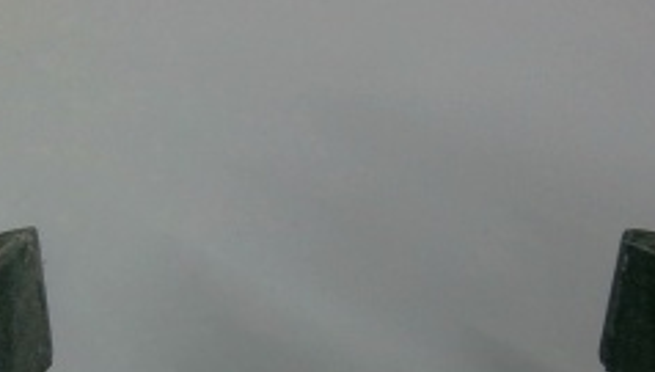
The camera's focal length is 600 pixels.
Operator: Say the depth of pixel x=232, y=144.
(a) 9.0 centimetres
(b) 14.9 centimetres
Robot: b
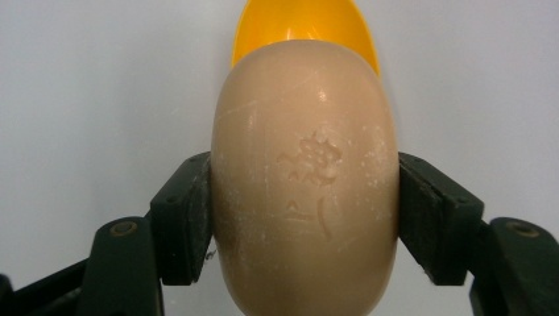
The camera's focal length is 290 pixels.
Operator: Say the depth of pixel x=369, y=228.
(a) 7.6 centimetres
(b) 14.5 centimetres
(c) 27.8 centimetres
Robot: a
